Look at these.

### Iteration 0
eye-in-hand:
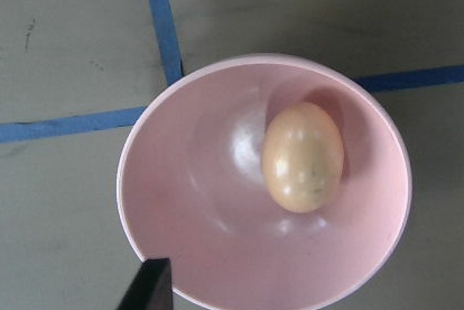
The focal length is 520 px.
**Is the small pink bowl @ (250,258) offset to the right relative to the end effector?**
no

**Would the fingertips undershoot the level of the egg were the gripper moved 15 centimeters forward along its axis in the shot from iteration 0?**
no

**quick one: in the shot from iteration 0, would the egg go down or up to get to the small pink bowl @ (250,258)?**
down


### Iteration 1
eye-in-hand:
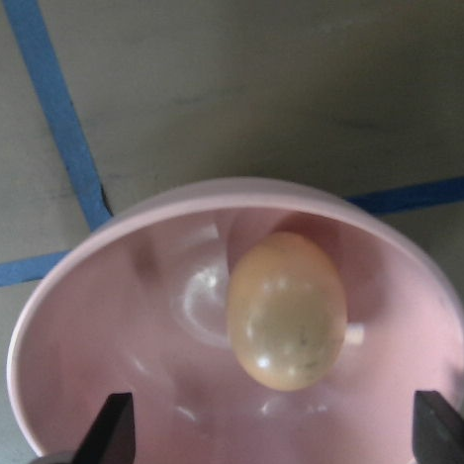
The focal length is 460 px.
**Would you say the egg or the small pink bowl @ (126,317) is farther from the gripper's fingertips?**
the small pink bowl

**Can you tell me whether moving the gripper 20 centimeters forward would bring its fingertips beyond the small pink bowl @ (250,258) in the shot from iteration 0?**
yes

